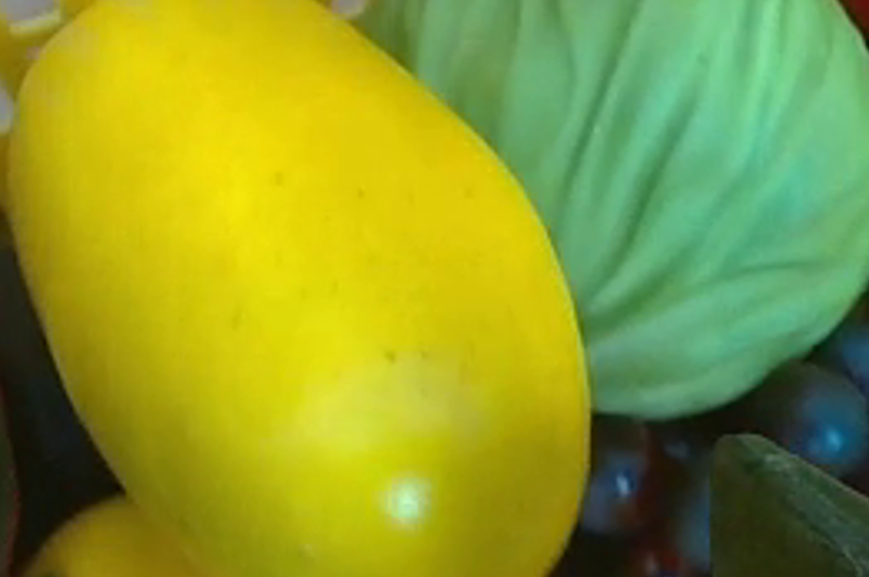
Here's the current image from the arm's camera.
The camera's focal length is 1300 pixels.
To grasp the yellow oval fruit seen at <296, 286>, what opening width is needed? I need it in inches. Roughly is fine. Approximately 2 in.
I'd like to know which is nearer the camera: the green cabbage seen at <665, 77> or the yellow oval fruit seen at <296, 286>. The yellow oval fruit is the nearer one.
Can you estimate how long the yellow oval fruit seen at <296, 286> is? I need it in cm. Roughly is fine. I'd say 9 cm.
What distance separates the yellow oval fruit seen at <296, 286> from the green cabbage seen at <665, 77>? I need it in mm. Roughly 76 mm.
